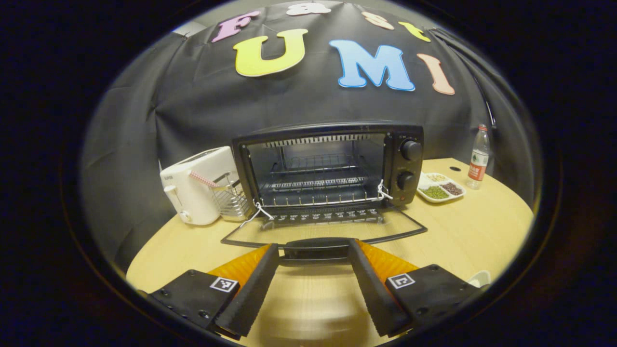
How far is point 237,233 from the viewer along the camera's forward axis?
0.298 m

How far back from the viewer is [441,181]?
34.0 cm

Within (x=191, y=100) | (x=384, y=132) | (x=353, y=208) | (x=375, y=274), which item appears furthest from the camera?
(x=191, y=100)

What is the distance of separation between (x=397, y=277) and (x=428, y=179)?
44.4cm

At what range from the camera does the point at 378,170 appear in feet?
0.970

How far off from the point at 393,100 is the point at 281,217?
2.034 feet

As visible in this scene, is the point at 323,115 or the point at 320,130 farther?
the point at 323,115

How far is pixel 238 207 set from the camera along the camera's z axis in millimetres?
334

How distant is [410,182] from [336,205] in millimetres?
160

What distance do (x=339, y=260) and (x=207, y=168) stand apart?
0.351m

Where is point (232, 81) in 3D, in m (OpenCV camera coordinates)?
(-0.306, -0.433, 0.444)

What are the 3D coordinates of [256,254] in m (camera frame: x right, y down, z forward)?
(-0.047, 0.078, 0.116)

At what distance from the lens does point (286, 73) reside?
0.449m

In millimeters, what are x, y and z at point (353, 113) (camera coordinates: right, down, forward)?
(164, -271, 510)

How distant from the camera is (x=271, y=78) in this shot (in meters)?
0.454

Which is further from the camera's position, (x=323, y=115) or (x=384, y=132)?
(x=323, y=115)

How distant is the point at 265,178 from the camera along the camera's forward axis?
1.187 ft

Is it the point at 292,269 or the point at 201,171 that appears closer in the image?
the point at 292,269

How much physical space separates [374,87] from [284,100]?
35.5cm

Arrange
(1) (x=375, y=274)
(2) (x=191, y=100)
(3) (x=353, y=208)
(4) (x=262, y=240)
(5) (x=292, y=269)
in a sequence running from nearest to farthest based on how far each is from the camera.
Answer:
(1) (x=375, y=274) < (5) (x=292, y=269) < (4) (x=262, y=240) < (3) (x=353, y=208) < (2) (x=191, y=100)

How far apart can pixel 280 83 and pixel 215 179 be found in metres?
0.439

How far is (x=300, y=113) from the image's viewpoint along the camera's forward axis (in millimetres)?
515

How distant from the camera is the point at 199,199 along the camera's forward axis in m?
0.289
